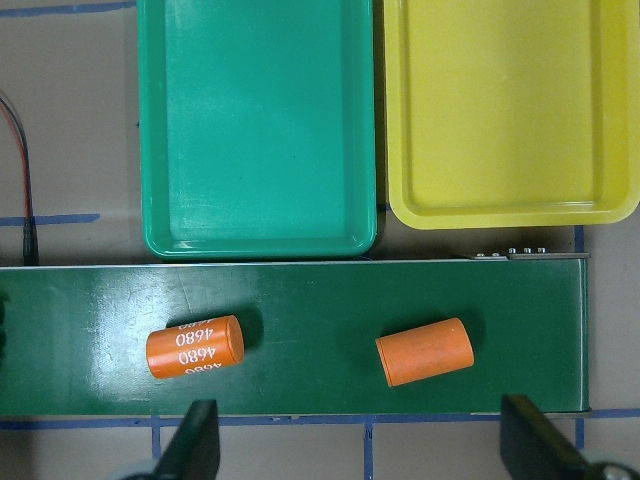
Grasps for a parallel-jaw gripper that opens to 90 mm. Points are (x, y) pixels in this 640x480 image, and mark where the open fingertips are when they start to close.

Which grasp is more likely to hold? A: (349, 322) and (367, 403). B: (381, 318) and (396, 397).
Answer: B

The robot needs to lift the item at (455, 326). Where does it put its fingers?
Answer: [[414, 316], [430, 384]]

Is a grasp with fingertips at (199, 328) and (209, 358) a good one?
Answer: No

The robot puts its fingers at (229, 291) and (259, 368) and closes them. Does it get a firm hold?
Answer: No

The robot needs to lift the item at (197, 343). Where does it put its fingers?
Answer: [[188, 311], [205, 379]]

